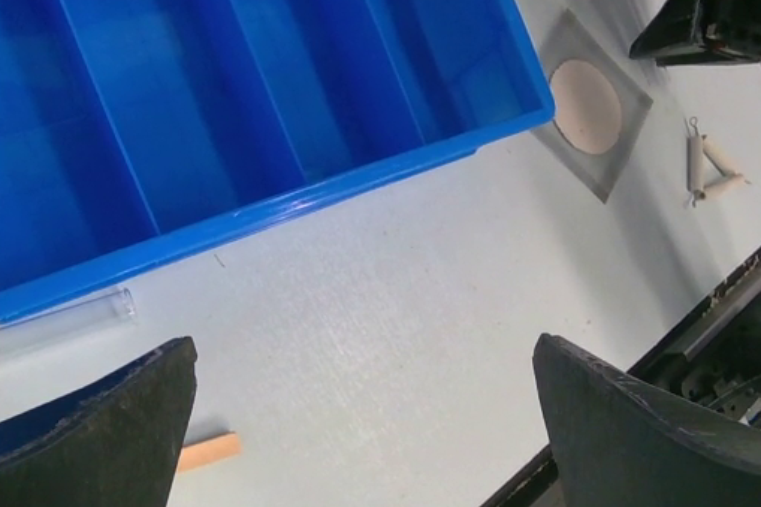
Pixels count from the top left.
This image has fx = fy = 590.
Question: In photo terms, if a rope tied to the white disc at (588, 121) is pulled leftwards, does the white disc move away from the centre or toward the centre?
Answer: toward the centre

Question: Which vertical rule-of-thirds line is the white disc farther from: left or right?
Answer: left

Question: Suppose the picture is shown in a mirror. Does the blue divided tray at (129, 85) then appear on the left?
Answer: no

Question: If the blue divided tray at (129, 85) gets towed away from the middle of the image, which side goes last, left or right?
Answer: right

